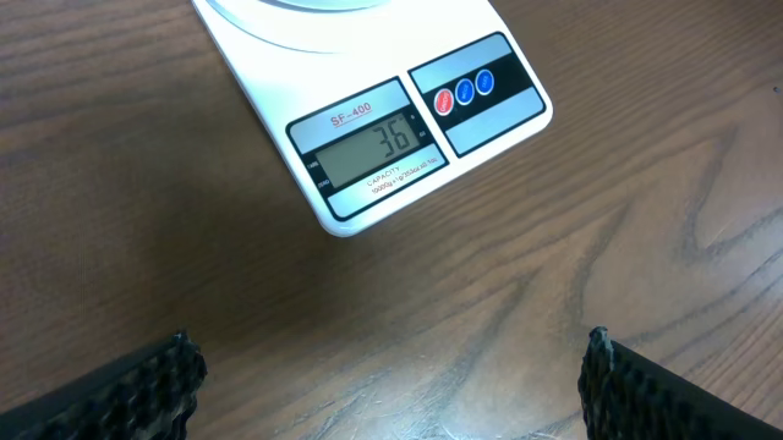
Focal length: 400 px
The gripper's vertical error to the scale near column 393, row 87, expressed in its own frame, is 4.3 cm up.
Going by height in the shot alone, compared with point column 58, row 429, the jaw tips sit higher.
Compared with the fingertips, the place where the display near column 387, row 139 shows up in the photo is higher.
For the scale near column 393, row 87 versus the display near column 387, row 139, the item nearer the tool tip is the display.
